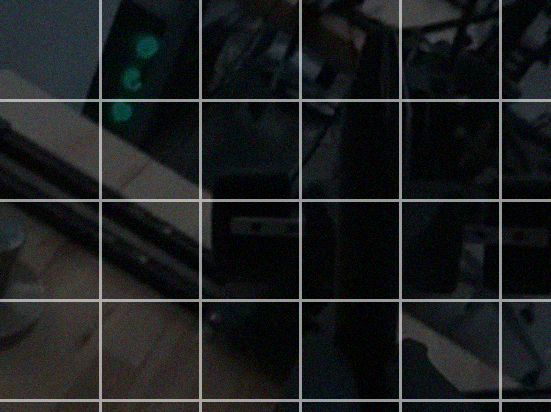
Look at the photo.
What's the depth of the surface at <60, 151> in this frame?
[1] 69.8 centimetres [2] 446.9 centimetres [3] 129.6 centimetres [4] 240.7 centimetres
[1] 69.8 centimetres
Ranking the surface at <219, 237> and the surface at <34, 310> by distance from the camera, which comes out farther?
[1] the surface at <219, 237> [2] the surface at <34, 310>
[2] the surface at <34, 310>
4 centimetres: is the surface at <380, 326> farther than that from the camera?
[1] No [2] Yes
[2] Yes
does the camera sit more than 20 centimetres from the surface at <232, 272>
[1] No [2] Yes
[2] Yes
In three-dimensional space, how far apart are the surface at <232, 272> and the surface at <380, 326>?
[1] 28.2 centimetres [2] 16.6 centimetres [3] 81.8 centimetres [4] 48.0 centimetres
[1] 28.2 centimetres
